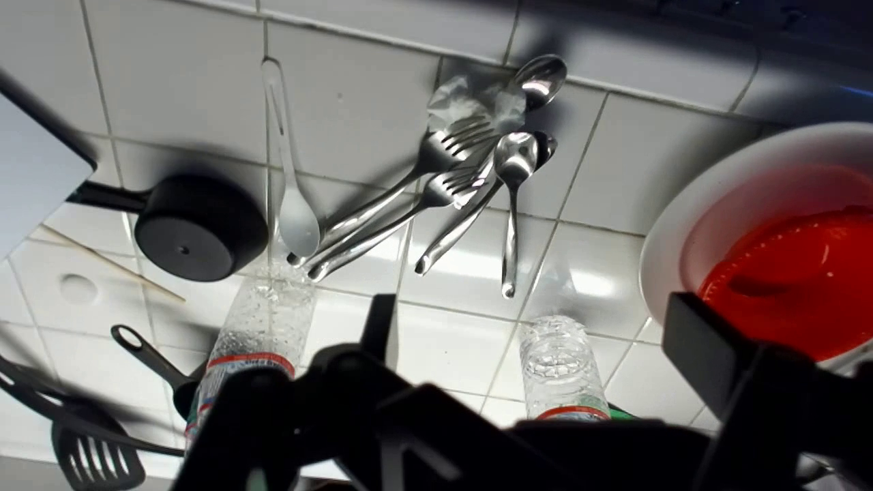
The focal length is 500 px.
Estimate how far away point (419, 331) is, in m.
0.470
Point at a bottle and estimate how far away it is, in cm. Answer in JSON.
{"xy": [559, 365], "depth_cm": 40.2}
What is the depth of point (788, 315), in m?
0.399
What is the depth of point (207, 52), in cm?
32.3
